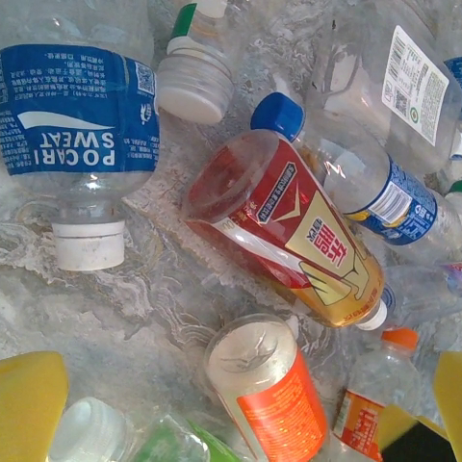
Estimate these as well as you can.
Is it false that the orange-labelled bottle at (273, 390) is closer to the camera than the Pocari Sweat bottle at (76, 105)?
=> Yes
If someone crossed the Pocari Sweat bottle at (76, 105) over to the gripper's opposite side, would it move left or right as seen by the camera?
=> Right
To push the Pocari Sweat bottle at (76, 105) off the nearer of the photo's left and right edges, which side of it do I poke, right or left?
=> Right
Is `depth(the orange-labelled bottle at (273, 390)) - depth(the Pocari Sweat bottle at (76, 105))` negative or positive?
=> Positive
